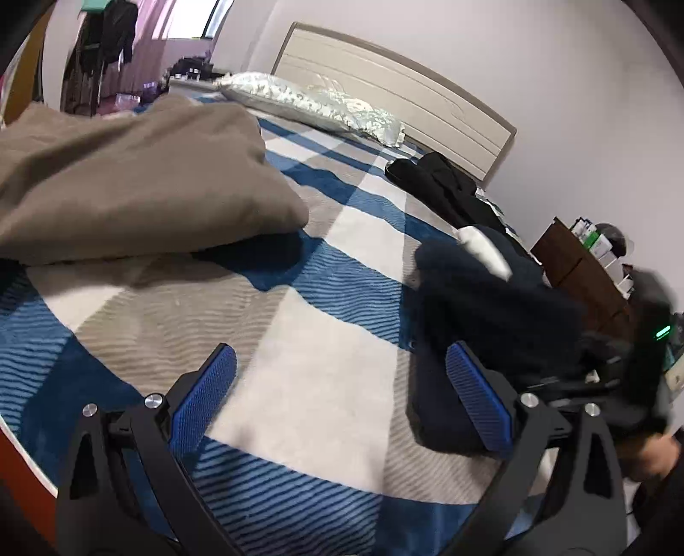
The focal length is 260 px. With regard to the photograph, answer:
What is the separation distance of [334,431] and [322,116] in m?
1.169

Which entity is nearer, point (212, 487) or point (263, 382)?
point (212, 487)

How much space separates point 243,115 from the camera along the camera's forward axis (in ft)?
1.088

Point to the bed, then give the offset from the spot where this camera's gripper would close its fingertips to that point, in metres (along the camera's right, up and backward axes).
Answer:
[299,377], offset (-0.032, -0.046, -0.073)

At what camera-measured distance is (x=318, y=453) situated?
0.537ft

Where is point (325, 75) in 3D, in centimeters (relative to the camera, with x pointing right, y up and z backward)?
(-9.8, 142.5, -143.9)

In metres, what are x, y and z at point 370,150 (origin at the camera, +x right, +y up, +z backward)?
(0.133, 0.563, -1.061)

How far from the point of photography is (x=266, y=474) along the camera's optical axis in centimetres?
13.8

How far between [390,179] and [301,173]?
1.246ft

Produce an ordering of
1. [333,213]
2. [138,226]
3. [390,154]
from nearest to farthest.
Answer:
[138,226] < [333,213] < [390,154]

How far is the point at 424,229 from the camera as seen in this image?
2.005 ft

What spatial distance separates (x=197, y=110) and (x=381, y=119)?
142.4 centimetres

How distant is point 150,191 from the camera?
0.182 m

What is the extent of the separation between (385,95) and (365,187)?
4.352 feet

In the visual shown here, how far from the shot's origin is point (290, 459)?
15.3 centimetres

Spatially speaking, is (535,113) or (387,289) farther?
(535,113)

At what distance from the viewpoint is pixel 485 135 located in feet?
4.876

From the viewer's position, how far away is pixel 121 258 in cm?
20.0
